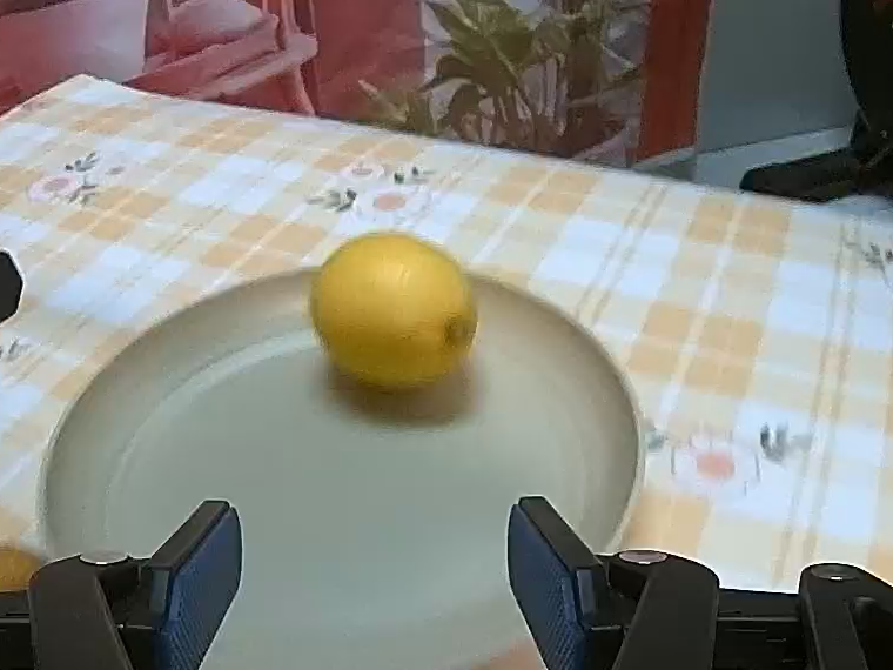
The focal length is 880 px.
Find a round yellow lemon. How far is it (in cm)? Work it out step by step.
Pixel: (391, 309)
Opposite edges: (310, 311), (475, 311)
Span in pixels = 475 − 310 = 165 px
Actual span ≈ 5.8 cm
Distance from the camera = focal length × actual span / span in pixels = 880 × 5.8 / 165 = 30.9 cm
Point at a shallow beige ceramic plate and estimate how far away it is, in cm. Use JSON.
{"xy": [371, 506], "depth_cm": 28.4}
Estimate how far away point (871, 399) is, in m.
0.295
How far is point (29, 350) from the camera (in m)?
0.379
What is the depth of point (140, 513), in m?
0.288
